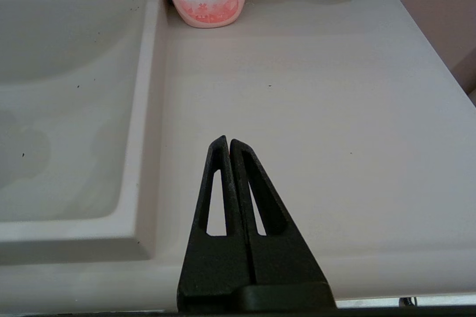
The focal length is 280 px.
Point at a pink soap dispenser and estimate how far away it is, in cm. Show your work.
Pixel: (206, 13)
Opposite edges: (179, 14), (239, 14)
Size in pixels = 239 - 179 = 60 px
Actual size ≈ 8.4 cm
Depth = focal length × actual size / size in pixels = 280 × 8.4 / 60 = 39.2 cm
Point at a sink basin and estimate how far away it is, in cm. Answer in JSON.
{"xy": [53, 60], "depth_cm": 41.8}
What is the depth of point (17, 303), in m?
0.24
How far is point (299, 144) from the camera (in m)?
0.31
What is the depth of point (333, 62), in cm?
37.0
